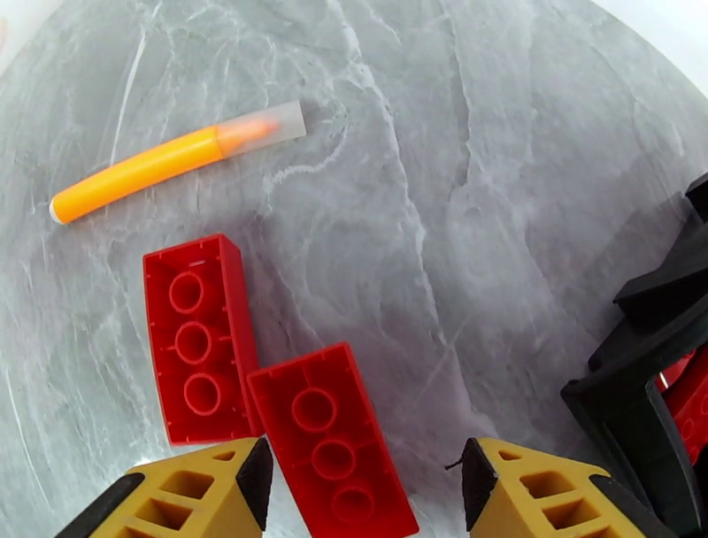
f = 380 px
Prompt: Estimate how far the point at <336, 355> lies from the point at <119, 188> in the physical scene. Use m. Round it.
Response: 0.12

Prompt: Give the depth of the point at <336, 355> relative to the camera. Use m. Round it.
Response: 0.11

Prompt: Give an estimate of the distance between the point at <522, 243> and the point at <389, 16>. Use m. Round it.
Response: 0.14

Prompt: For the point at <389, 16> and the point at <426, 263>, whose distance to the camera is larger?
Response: point at <389, 16>

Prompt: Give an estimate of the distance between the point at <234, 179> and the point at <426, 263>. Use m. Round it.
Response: 0.08

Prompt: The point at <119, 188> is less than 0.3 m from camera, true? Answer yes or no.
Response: Yes.

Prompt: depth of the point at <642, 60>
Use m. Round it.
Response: 0.16

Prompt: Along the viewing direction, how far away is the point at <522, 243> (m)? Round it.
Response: 0.13

